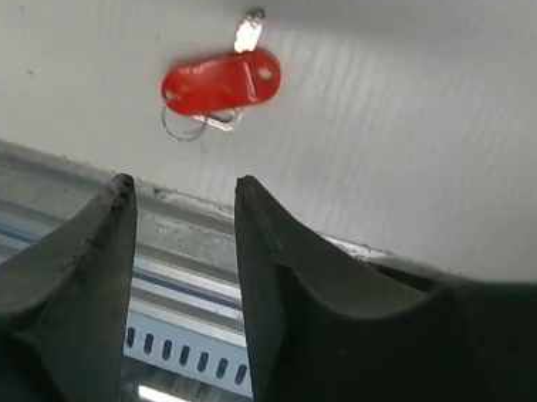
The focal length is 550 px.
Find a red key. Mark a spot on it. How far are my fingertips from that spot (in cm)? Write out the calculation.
Where the fingertips would meet: at (185, 189), depth ≈ 14.9 cm
Red key: at (222, 83), depth ≈ 22.0 cm
Forward = object depth - fingertip depth = 22.0 - 14.9 = 7.1 cm
Right of the fingertips ≈ 1.4 cm
Down from the fingertips ≈ -3.4 cm
Total distance = √(forward² + right² + down²) = √(7.1² + 1.4² + (-3.4)²) = 8.0 cm
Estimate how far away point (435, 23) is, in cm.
19.5
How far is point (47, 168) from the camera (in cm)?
27.4
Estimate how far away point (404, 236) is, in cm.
23.7
